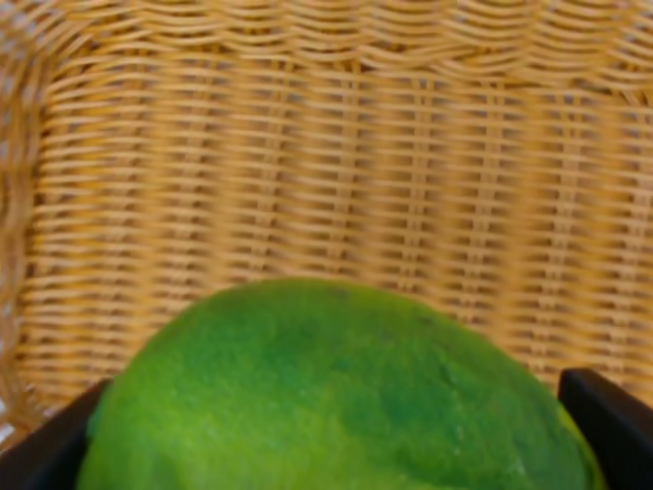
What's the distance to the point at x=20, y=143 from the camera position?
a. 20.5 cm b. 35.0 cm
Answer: a.
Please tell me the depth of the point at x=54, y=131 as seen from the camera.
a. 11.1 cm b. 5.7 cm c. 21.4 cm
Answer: c.
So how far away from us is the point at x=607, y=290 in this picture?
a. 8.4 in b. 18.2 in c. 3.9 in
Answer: a.
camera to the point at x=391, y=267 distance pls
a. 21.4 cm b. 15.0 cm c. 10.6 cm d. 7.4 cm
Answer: a.
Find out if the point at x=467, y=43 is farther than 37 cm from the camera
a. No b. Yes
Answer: a.
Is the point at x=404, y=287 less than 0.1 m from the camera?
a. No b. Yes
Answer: a.
